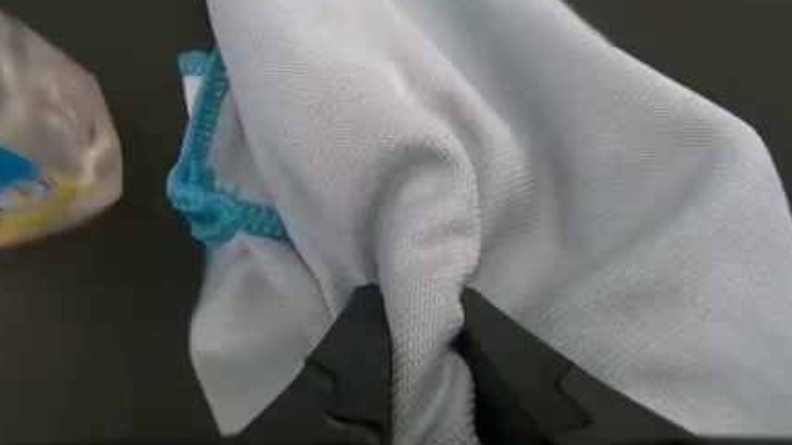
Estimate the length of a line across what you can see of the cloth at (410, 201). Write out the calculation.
Real size ≈ 11.0 cm
Endpoints: (193, 231), (767, 154)
Size in the image = √((767 - 193)² + (231 - 154)²) = 579 px
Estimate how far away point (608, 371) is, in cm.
9.4
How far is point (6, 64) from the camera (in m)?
0.148
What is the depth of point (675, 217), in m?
0.100
